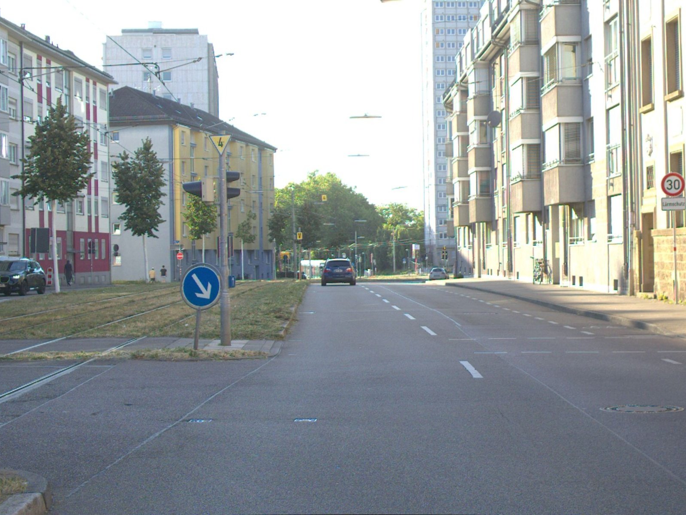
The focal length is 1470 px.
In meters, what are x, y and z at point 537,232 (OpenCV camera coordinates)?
(8.75, -1.12, 66.00)

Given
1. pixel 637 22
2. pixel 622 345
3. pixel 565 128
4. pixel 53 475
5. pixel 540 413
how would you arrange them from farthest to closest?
pixel 565 128 → pixel 637 22 → pixel 622 345 → pixel 540 413 → pixel 53 475

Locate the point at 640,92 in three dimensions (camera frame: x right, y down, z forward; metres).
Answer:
(8.66, -4.75, 42.67)

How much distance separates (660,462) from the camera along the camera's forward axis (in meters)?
10.6

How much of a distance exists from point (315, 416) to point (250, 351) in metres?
8.10

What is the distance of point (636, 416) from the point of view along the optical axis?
1331 centimetres

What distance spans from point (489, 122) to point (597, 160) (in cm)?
2891

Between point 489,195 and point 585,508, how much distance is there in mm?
70677

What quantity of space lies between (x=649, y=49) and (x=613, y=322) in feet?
41.7

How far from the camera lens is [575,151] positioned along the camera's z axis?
5031cm

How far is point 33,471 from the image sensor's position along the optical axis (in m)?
9.91

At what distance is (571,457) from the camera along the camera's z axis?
10.8 meters

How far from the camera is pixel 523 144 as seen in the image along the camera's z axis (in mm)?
70546

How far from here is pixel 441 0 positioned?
129ft

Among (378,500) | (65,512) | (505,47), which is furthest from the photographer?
(505,47)

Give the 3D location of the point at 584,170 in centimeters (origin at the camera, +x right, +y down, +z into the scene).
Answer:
(827, -297, 5022)

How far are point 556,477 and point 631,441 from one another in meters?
2.02

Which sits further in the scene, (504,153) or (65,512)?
(504,153)

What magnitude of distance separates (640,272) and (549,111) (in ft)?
59.8

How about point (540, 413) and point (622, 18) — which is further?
point (622, 18)

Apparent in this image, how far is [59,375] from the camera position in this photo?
17739 millimetres

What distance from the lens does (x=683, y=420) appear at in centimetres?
1302
